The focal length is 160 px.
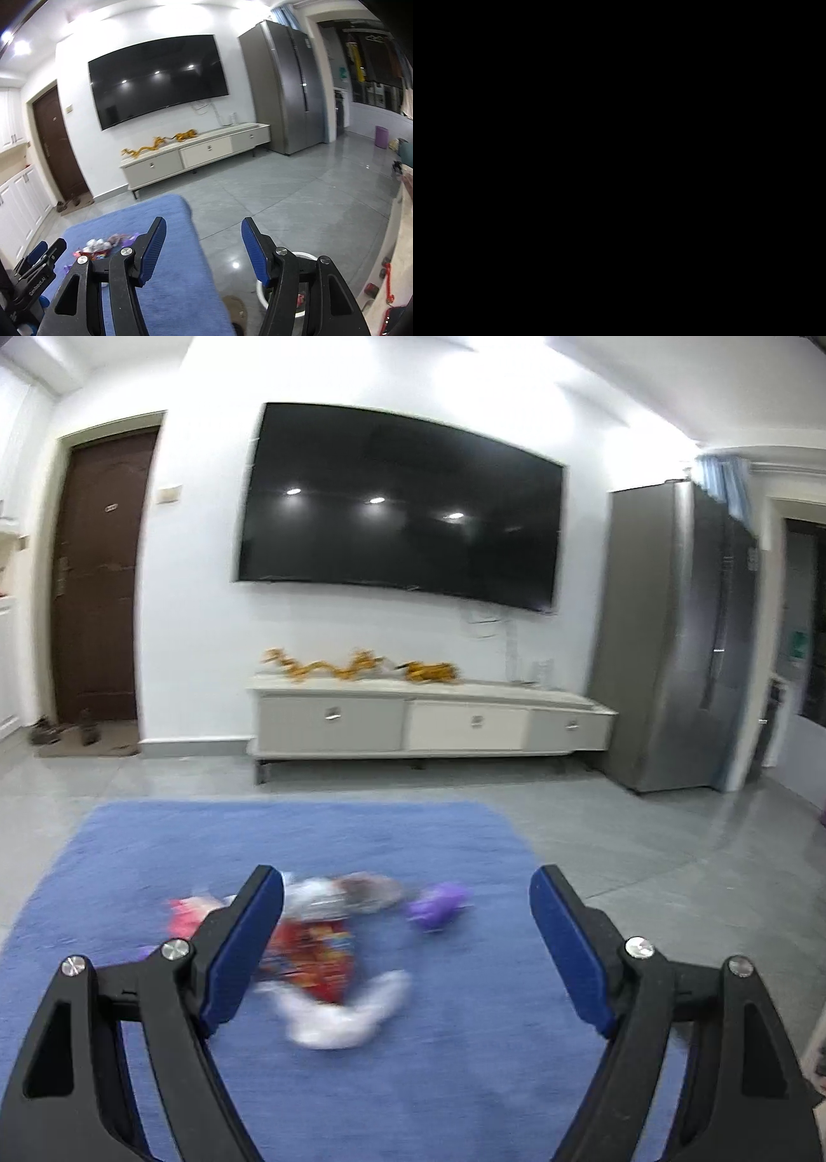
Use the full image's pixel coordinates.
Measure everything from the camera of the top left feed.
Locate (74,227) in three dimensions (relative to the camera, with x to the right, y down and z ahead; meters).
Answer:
(-0.578, 0.212, 0.508)

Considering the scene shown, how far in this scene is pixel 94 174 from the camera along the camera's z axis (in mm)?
1620

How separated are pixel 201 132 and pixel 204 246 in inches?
55.12

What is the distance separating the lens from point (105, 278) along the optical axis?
6.4 cm

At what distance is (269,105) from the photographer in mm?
1706

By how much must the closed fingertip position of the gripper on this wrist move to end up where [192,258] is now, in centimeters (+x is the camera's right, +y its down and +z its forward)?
(-2.6, 13.8, 19.3)

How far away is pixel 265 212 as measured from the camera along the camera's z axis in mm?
1048

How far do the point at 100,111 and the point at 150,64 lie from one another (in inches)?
29.57

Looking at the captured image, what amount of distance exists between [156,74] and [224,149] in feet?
3.85

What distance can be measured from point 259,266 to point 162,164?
1609 millimetres

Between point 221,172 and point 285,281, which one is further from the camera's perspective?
point 221,172

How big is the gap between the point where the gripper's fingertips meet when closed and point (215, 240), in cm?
88.3

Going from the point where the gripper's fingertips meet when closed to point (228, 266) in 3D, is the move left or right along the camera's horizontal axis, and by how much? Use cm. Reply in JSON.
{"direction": "right", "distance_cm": 13.1}

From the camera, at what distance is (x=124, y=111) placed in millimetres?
1453

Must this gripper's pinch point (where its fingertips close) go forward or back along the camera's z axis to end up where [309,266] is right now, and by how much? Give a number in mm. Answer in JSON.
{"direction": "back", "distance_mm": 63}

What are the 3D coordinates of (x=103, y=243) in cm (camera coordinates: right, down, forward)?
(-28.0, 17.5, 35.1)

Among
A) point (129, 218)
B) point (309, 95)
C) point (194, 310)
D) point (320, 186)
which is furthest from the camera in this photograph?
point (309, 95)

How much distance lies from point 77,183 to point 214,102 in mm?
2483

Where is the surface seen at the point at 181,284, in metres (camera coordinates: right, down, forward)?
(-0.045, 0.209, 0.266)

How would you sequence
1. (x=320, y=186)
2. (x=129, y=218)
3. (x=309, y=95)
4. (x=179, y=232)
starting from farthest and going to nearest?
(x=309, y=95), (x=320, y=186), (x=129, y=218), (x=179, y=232)

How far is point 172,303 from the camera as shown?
228 mm

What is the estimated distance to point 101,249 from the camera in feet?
1.11

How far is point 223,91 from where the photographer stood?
1728 mm

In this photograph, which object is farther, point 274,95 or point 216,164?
point 216,164

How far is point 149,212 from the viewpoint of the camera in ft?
1.69

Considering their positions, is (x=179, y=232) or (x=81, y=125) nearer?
(x=179, y=232)

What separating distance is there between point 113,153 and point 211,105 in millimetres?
1314
